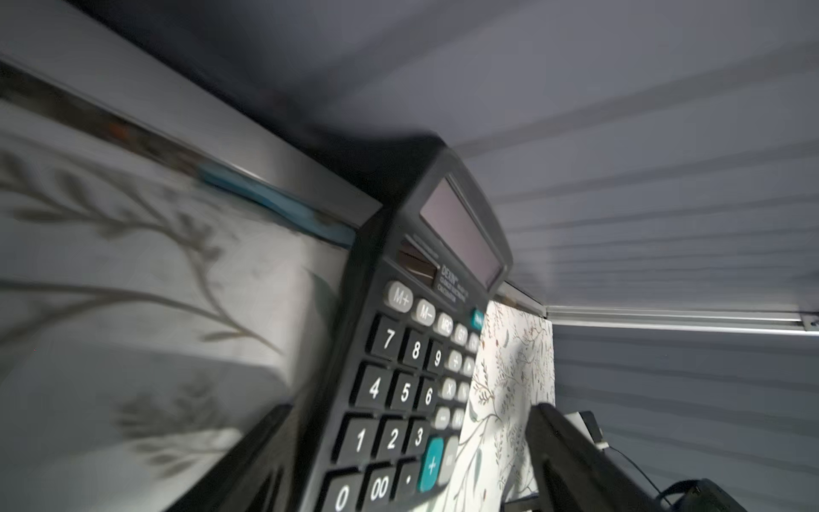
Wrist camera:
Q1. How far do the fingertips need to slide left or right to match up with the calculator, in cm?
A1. Right 0.9 cm

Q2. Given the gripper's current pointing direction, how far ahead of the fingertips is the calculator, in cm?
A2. 4.6 cm

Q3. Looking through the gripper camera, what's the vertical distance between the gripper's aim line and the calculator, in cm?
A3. Up 3.3 cm

